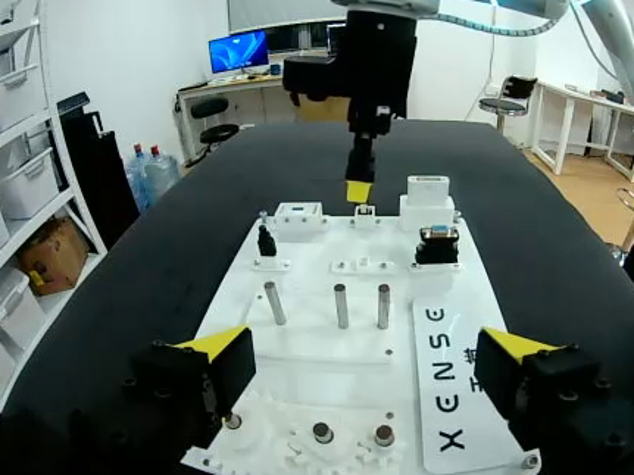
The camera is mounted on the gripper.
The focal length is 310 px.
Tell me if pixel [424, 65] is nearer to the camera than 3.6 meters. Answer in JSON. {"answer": true}
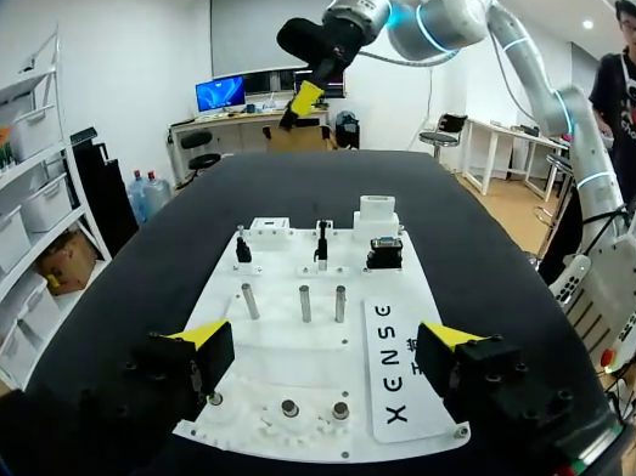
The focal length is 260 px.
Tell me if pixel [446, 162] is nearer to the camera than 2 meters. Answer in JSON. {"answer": false}
